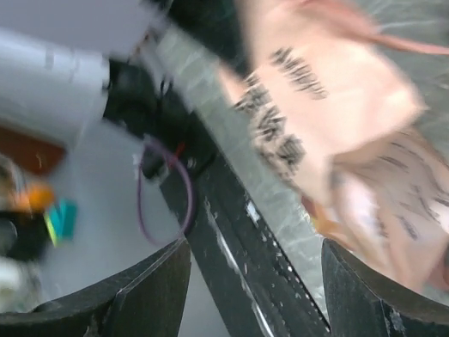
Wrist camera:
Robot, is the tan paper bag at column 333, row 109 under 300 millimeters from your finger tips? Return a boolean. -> true
